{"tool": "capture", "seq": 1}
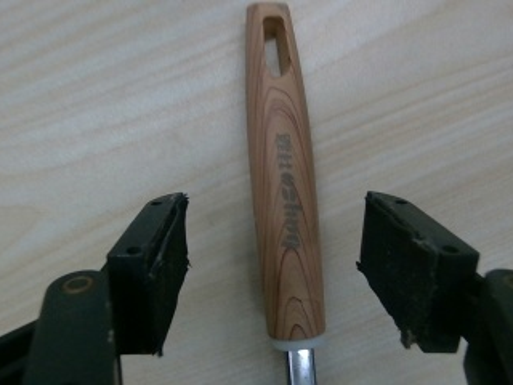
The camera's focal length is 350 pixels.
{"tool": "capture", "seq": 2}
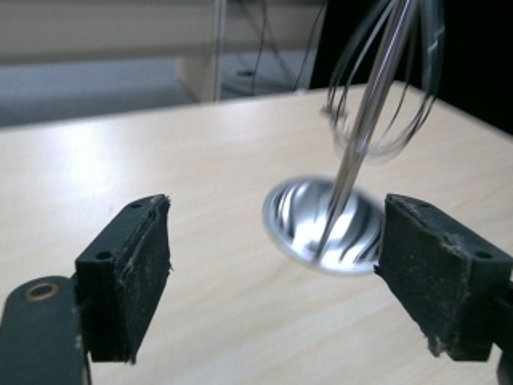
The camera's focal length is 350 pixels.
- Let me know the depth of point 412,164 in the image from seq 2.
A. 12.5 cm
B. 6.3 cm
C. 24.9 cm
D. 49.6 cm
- D.
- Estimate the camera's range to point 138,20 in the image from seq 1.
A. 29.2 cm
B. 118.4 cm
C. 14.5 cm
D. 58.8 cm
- C.
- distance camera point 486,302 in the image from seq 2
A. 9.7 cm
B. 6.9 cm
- B.
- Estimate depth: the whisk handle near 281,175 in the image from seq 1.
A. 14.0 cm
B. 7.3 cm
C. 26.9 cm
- A.
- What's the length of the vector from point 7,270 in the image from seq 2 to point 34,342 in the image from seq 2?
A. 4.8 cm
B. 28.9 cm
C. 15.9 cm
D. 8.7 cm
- B.
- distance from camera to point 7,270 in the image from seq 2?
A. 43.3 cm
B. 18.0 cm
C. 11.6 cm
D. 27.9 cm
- D.
